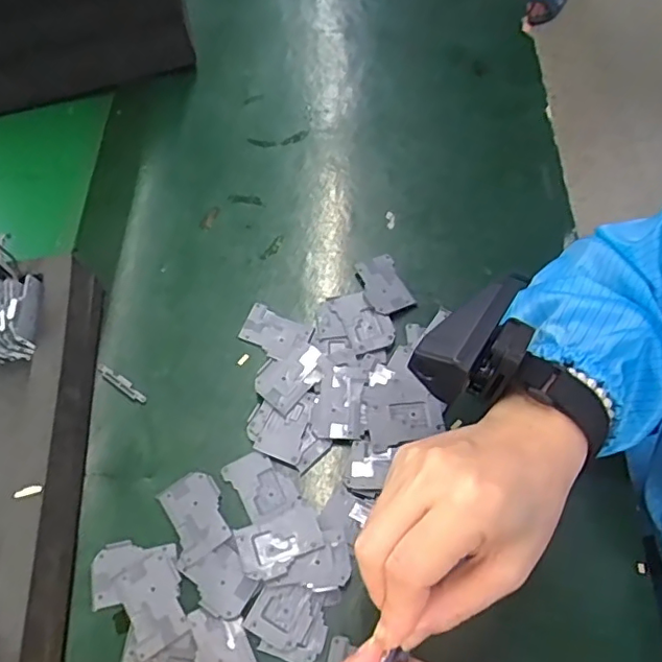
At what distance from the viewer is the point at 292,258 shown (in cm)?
43.0

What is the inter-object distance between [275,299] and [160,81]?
234mm

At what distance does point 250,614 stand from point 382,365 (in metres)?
0.169

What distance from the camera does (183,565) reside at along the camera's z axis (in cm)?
33.6

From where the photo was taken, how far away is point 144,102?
0.492 meters

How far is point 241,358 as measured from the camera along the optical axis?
40.1cm

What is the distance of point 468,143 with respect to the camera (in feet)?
1.520

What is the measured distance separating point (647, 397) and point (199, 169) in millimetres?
354

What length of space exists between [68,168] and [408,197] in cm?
27.4

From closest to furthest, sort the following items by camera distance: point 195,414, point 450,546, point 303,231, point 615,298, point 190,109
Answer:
point 450,546 < point 615,298 < point 195,414 < point 303,231 < point 190,109

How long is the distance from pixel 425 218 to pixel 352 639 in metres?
0.288

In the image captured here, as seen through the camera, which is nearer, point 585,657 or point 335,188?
point 585,657

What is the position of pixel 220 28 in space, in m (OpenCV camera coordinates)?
(-0.096, -0.262, 0.508)

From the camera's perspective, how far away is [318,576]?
32.8 centimetres

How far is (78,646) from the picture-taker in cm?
32.0

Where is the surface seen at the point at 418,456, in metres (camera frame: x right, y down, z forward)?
(0.038, 0.055, 0.255)

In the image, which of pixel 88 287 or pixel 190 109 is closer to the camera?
pixel 88 287

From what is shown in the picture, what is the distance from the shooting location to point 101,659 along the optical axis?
0.317m

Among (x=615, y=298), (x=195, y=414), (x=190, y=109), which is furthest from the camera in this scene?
(x=190, y=109)

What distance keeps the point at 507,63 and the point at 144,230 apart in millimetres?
317

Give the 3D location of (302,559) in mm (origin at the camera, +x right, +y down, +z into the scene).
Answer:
(-16, 129, 330)

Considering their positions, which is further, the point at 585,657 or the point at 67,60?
the point at 67,60

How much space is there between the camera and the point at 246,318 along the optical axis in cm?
41.1
